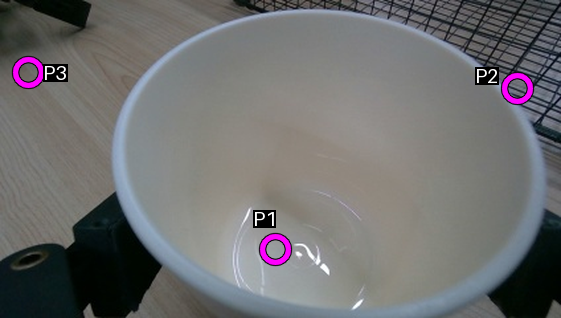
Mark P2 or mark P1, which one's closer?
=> mark P1
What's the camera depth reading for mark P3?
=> roughly 9.1 inches
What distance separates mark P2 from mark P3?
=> roughly 14.5 inches
